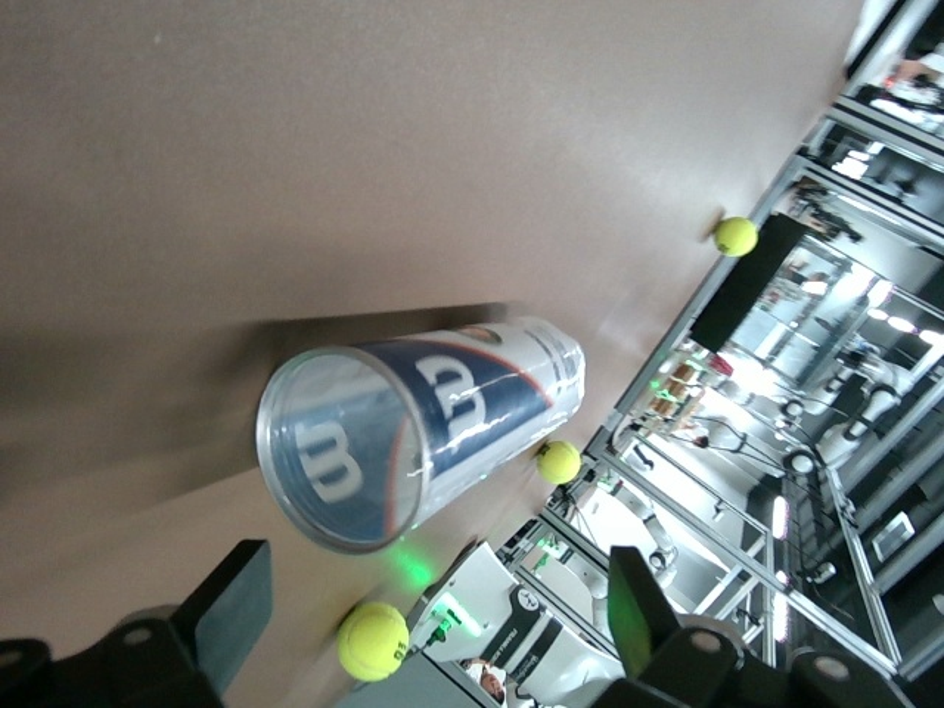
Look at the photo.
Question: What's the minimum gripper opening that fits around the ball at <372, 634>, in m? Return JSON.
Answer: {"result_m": 0.063}

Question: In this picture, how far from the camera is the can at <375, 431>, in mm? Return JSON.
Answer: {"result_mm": 222}

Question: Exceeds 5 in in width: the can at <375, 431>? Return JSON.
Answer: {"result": false}

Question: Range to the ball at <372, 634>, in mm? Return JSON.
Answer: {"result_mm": 518}

